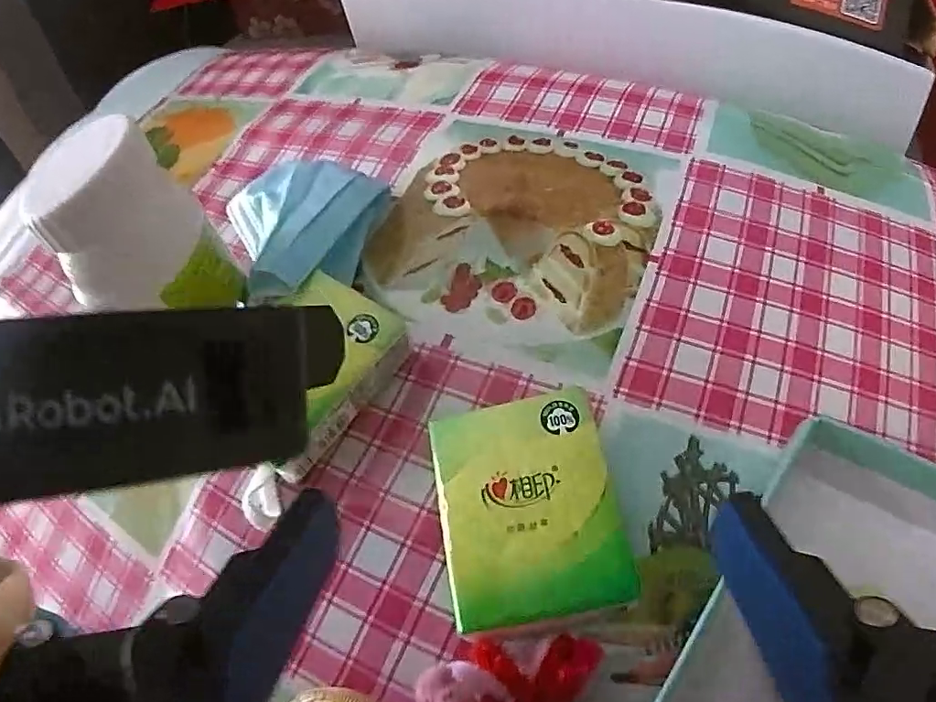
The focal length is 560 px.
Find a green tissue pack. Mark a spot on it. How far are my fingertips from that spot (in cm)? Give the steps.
Where the fingertips would meet: at (526, 496), depth: about 12.9 cm
Green tissue pack: at (532, 513), depth: about 13.9 cm
Forward = object depth - fingertip depth = 13.9 - 12.9 = 1.0 cm
Right of the fingertips: about 0.2 cm
Down from the fingertips: about 0.7 cm
Total distance = sqrt(forward^2 + right^2 + down^2) = sqrt(1.0^2 + 0.2^2 + 0.7^2) = 1.2 cm
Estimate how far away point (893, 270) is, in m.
0.195
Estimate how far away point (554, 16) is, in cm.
30.5
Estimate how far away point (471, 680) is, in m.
0.119
